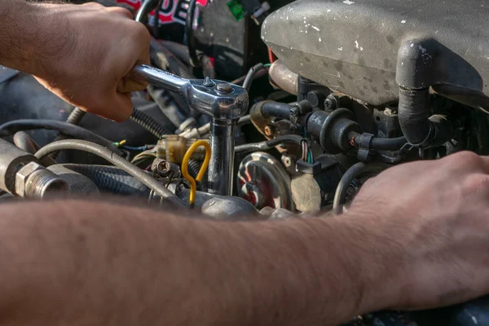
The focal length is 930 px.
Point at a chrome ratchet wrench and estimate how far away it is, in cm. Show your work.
Position in the image: (211, 106)
Endpoints: (146, 65), (231, 194)
Size in the image = √((231 − 146)² + (194 − 65)²) = 154 px
Actual size ≈ 18.4 cm
Depth = focal length × actual size ÷ size in the image = 930 × 18.4 ÷ 154 = 111.1 cm
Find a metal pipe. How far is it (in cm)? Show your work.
Position in the image: (115, 162)
Endpoints: (51, 143), (183, 204)
Size in the image = √((183 − 51)² + (204 − 143)²) = 145 px
Actual size ≈ 18.2 cm
Depth = focal length × actual size ÷ size in the image = 930 × 18.2 ÷ 145 = 116.7 cm
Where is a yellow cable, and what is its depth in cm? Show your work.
Position in the image: (200, 172)
Endpoints: (190, 205), (200, 140)
Size in the image = √((200 − 190)² + (205 − 140)²) = 66 px
Actual size ≈ 7.8 cm
Depth = focal length × actual size ÷ size in the image = 930 × 7.8 ÷ 66 = 109.9 cm
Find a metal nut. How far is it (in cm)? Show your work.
Position in the image: (24, 177)
Endpoints: (15, 193), (34, 162)
Size in the image = √((34 − 15)² + (193 − 162)²) = 36 px
Actual size ≈ 4.4 cm
Depth = focal length × actual size ÷ size in the image = 930 × 4.4 ÷ 36 = 113.7 cm
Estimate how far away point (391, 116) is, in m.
1.176
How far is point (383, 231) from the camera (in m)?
0.871
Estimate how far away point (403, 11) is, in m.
1.069
